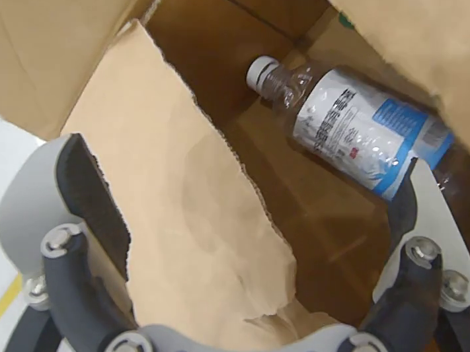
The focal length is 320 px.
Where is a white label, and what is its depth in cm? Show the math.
Pixel: (353, 125)
Edge pixels: (345, 173), (393, 97)
Size in pixels = sqrt((393 - 345)**2 + (173 - 97)**2) = 90 px
Real size ~ 6.0 cm
Distance = focal length * real size / size in pixels = 320 * 6.0 / 90 = 21.3 cm
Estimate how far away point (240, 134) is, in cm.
32.5
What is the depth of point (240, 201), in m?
0.140
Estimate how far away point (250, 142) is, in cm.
32.0
